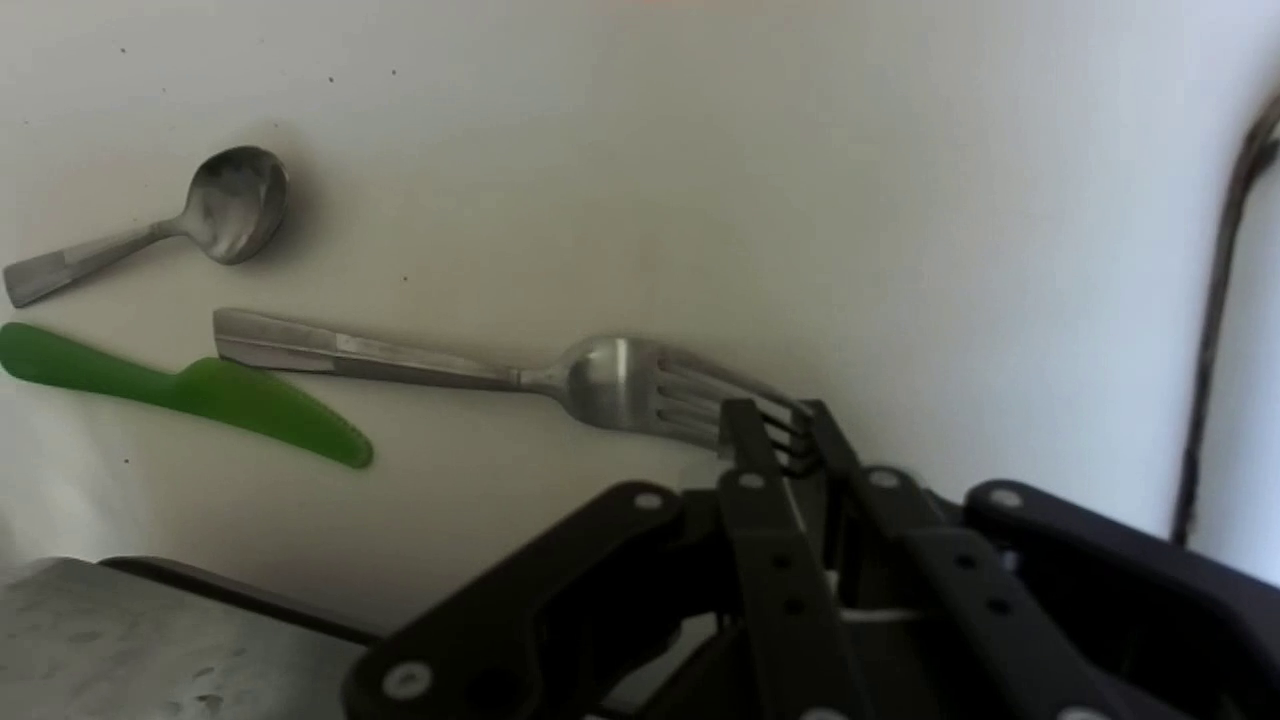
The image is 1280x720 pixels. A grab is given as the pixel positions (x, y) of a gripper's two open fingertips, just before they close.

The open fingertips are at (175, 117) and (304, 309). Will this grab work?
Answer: Yes

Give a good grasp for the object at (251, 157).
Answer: [[197, 138], [296, 271]]

